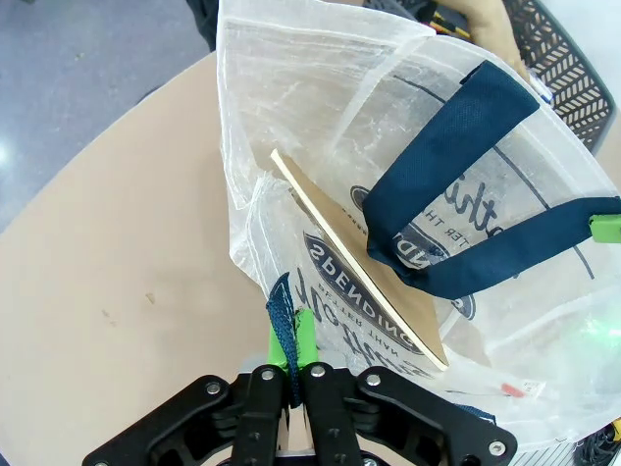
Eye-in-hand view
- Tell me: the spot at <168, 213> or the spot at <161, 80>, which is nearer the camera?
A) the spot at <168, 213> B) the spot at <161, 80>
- A
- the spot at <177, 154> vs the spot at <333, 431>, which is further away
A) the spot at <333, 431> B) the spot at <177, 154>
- B
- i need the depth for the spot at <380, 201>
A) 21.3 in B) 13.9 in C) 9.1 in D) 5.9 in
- C
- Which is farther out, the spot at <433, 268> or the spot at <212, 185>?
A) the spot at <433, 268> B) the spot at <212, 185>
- B
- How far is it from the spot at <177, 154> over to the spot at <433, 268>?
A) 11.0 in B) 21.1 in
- A
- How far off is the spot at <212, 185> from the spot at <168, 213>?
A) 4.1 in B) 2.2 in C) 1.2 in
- B
